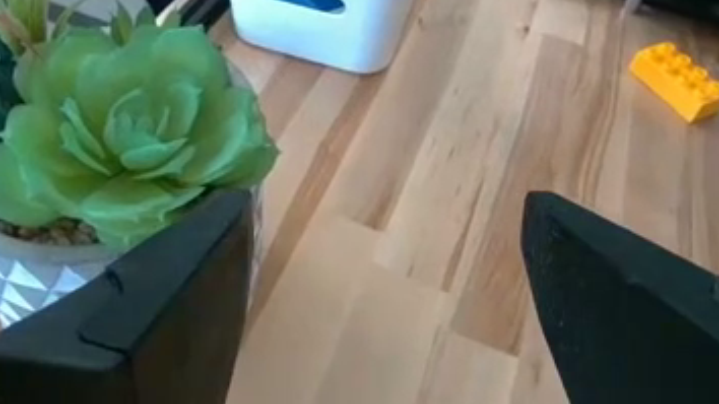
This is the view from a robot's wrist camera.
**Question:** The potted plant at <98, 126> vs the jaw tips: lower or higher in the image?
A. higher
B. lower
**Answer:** A

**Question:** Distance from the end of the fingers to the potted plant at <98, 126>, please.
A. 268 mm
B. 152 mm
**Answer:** B

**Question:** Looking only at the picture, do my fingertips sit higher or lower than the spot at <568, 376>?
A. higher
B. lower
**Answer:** A

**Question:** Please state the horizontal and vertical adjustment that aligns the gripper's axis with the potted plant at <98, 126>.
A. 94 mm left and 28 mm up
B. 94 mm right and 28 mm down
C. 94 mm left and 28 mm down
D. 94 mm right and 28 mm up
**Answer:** C

